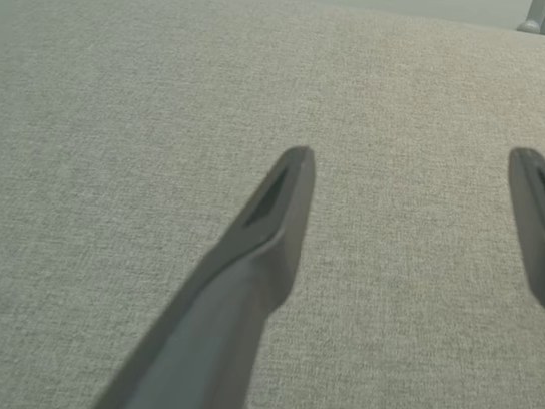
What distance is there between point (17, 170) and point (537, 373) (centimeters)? roughly 26 centimeters
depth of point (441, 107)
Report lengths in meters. roughly 0.30 meters
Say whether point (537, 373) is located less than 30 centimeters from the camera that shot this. yes
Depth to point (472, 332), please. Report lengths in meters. roughly 0.21 meters
